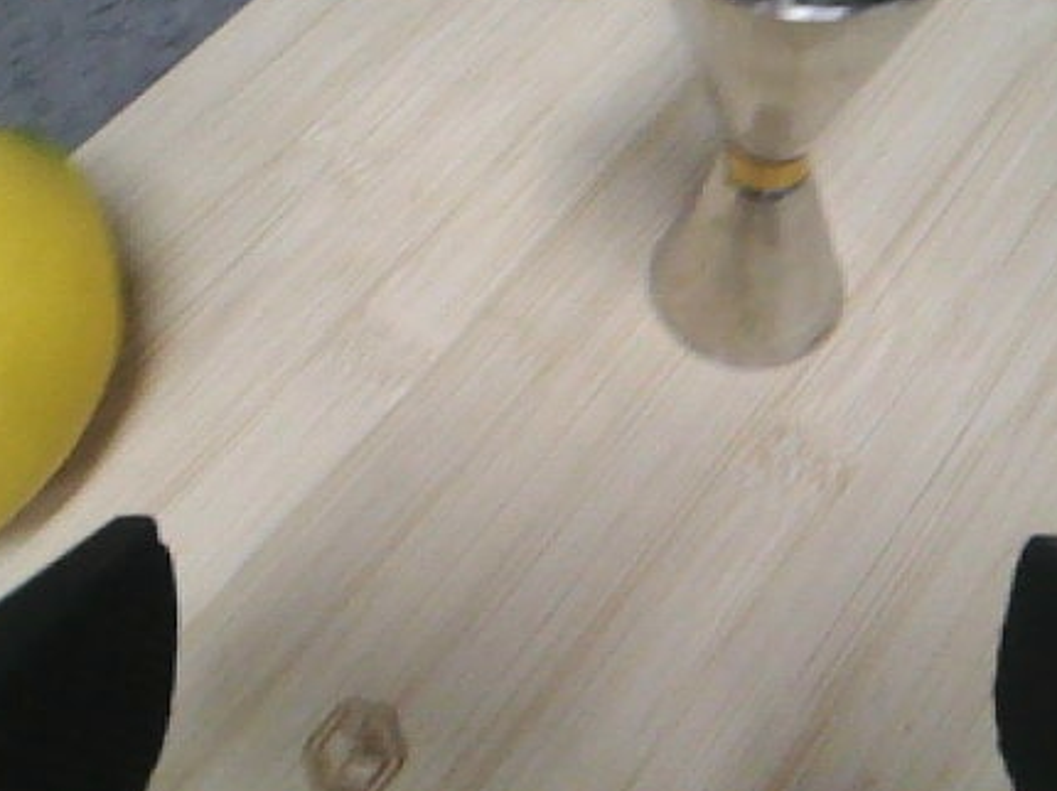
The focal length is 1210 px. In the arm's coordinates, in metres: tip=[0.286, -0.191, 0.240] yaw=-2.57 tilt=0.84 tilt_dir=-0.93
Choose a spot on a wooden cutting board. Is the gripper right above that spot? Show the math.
Wooden cutting board: pixel (672, 605)
Spot straight below the gripper: (618, 743)
Gap right in the picture ≈ 0.010 m
Gap up in the picture ≈ 0.023 m
Picture right, in the arm's axes = (cos(yaw), sin(yaw)) = (cos(-2.57), sin(-2.57)) = (-0.841, -0.541)
Picture up, in the arm's axes = (-sin(yaw), cos(yaw)) = (0.541, -0.841)
Move = gap right × picture right + gap up × picture up = 0.010 × (-0.841, -0.541) + 0.023 × (0.541, -0.841) = (0.004, -0.025) m
Goal = tip + move = (0.286, -0.191) + (0.004, -0.025) = (0.290, -0.216) m
Length of the move = √(0.004² + (-0.025)²) = 0.025 m
Lined up (within 0.02 m)? 0.025 ≥ 0.02, so no
